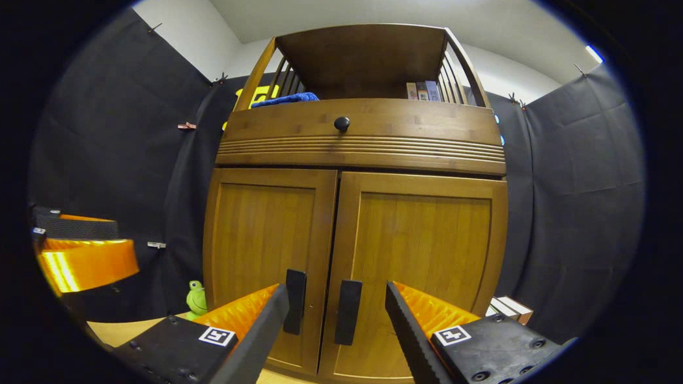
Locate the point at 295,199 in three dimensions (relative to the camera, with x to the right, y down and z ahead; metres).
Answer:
(-0.076, 0.014, 0.342)

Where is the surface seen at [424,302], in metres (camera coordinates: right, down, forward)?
(0.051, 0.077, 0.105)

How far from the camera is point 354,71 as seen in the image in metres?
0.720

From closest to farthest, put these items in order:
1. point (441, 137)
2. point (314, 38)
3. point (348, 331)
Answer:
1. point (348, 331)
2. point (441, 137)
3. point (314, 38)

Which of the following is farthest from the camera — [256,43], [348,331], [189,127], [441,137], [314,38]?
[256,43]

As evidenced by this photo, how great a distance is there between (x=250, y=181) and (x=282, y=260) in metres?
0.173

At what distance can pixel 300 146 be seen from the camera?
35.9 centimetres

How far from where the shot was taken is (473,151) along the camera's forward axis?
288 millimetres

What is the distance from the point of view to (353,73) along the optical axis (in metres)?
0.730

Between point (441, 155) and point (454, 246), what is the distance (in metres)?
0.162

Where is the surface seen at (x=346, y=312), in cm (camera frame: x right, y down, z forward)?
(0.9, 19.6, 25.5)

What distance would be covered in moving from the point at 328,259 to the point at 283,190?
152 millimetres

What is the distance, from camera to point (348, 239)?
1.021 ft

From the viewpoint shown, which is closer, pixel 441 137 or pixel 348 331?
pixel 348 331

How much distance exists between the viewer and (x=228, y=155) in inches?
15.26

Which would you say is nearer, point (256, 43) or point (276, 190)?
point (276, 190)

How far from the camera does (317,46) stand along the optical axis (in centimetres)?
58.6

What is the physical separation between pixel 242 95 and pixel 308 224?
0.432 meters

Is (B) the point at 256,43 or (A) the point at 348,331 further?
(B) the point at 256,43

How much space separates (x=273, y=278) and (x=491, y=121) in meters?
0.511

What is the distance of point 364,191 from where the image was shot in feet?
1.043

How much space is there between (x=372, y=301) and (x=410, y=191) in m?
0.205

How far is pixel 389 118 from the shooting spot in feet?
1.101
